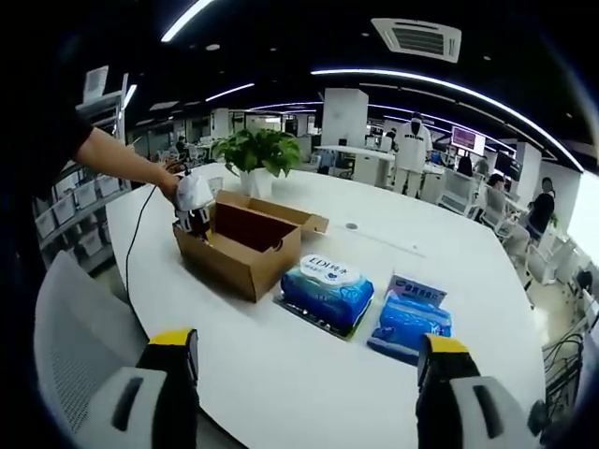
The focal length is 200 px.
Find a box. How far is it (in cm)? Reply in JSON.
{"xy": [255, 245], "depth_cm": 49.4}
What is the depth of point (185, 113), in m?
4.406
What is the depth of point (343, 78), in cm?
374.7
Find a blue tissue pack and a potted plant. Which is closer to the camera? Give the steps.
Blue tissue pack: at (328, 292), depth ≈ 29.7 cm
Potted plant: at (263, 153), depth ≈ 71.0 cm
Compare the depths: 29.7 < 71.0
Closer: blue tissue pack
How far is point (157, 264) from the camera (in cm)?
40.3
